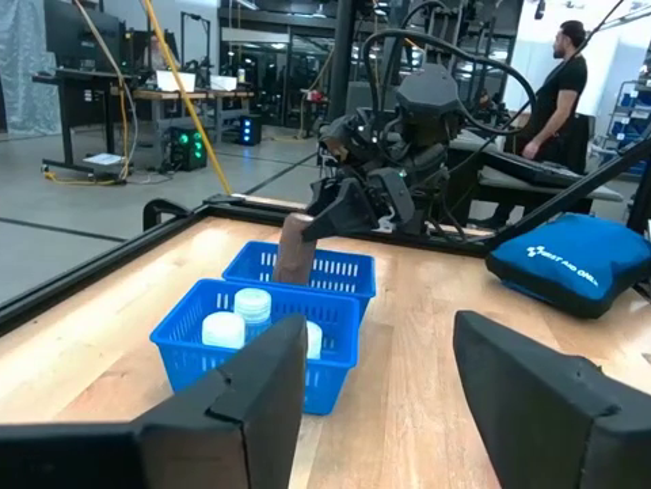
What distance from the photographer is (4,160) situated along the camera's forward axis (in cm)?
431.7

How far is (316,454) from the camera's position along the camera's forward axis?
309mm

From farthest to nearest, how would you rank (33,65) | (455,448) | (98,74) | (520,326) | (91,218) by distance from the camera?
1. (33,65)
2. (98,74)
3. (91,218)
4. (520,326)
5. (455,448)

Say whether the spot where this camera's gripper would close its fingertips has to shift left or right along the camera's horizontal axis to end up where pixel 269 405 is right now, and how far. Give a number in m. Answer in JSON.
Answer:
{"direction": "left", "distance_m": 0.023}

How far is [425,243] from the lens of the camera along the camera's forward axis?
739mm

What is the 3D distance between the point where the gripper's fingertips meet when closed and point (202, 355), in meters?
0.242

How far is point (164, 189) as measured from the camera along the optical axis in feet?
13.055

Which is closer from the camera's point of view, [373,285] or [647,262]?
[373,285]

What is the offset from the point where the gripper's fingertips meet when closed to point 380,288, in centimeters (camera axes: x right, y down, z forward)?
(5.9, 3.8, 46.8)

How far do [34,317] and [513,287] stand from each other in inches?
23.14

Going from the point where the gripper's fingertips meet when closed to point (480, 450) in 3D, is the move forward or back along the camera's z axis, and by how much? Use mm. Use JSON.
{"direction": "forward", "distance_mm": 215}

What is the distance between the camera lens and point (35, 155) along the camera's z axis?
4587 mm

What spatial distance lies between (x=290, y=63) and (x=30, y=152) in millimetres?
2957

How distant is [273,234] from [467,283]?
0.322 m

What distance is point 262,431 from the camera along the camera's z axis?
66 millimetres

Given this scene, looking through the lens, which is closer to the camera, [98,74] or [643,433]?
[643,433]

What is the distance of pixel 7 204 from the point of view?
3229 mm

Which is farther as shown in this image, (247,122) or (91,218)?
(247,122)

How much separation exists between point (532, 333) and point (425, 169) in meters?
0.228

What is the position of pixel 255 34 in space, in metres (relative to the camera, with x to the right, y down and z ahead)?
(-0.797, -2.404, 5.066)

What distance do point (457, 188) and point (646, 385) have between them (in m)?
0.675

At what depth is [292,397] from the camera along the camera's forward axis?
0.279 feet

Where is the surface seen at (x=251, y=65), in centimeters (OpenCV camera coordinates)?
(-85.9, -208.4, 516.7)

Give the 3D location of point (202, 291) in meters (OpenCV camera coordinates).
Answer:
(-0.114, 0.044, 0.412)

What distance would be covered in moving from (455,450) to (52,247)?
2853 millimetres

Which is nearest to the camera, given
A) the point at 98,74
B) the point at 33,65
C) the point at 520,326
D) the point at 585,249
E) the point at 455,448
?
the point at 455,448

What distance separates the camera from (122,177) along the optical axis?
408.4 centimetres
